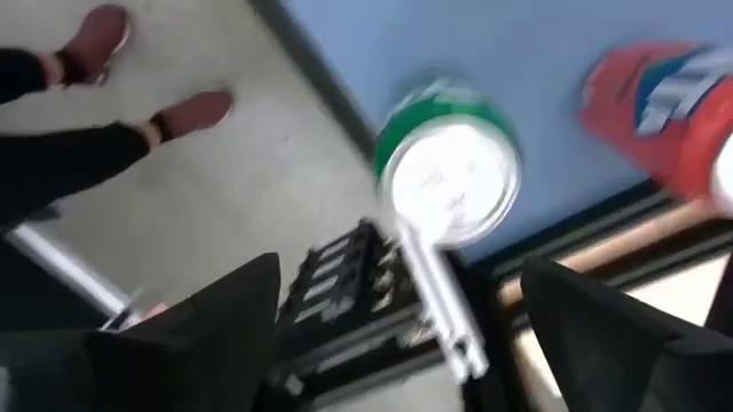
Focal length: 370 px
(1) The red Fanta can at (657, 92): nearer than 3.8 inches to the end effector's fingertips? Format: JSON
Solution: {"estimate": false}
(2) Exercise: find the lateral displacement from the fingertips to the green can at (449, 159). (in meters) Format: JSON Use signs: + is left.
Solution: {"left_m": -0.021}
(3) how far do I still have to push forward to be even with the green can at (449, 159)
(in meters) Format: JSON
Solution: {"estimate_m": 0.057}
